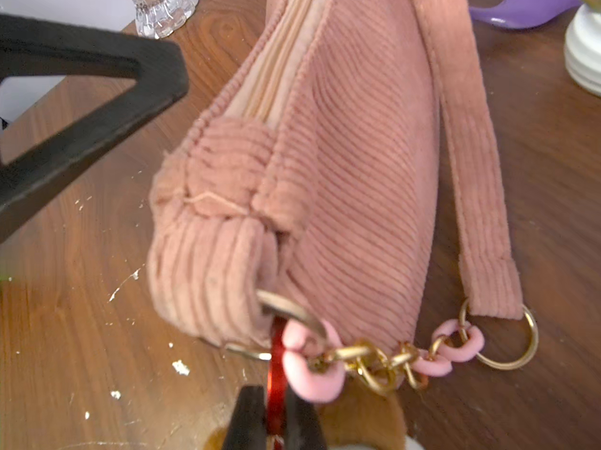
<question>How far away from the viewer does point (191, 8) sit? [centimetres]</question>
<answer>about 42.2 cm</answer>
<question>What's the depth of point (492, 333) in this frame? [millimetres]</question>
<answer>about 176 mm</answer>
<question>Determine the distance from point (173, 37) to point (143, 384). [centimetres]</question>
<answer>about 39.9 cm</answer>
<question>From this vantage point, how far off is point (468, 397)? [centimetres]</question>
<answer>about 16.7 cm</answer>
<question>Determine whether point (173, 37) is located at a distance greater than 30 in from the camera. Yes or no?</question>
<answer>no</answer>
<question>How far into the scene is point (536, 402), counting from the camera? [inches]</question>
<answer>about 6.2 in</answer>
